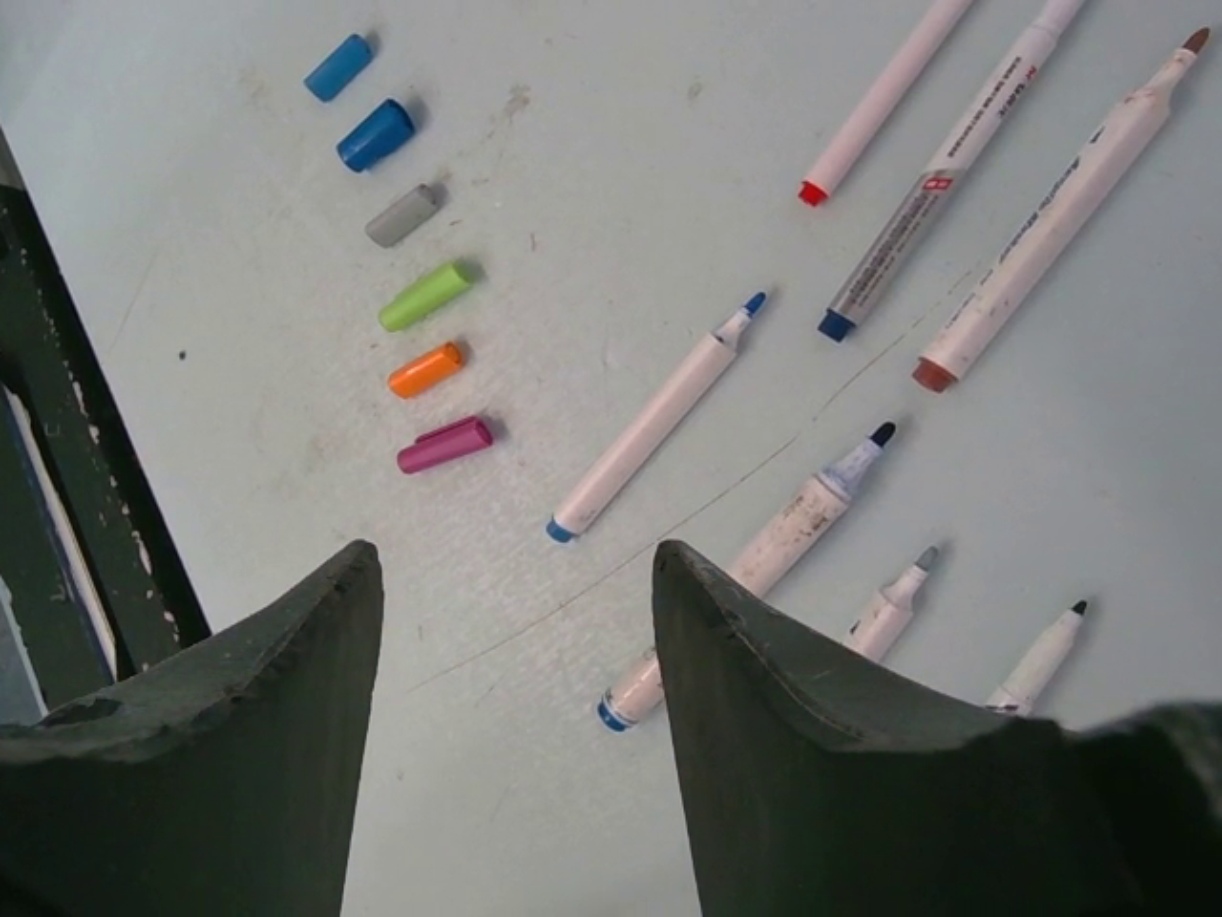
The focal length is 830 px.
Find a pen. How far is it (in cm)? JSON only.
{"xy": [919, 211], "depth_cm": 24.4}
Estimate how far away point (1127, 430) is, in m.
0.226
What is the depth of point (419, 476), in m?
0.343
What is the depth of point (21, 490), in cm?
47.1
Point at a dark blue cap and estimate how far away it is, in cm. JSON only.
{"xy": [379, 134], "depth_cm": 33.5}
